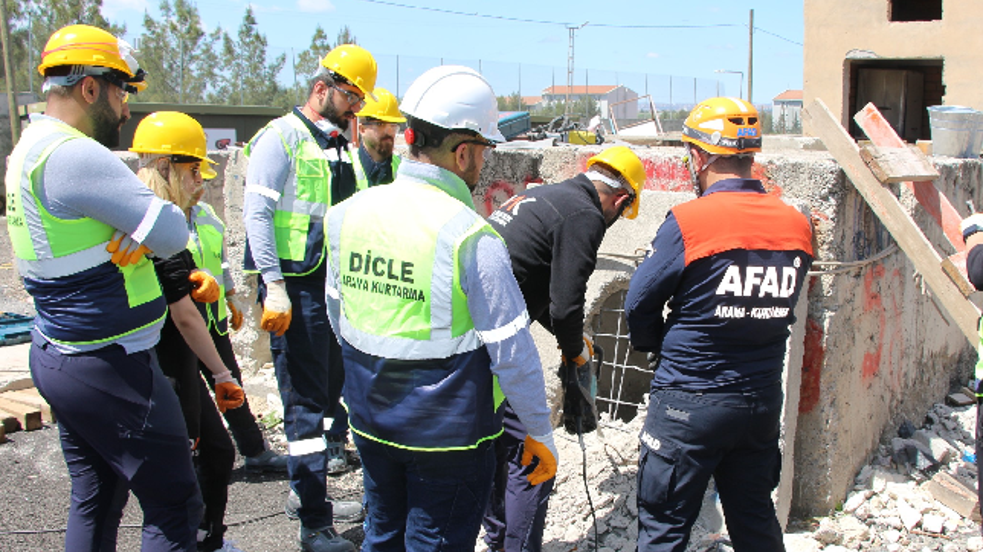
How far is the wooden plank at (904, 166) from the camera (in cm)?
387.1
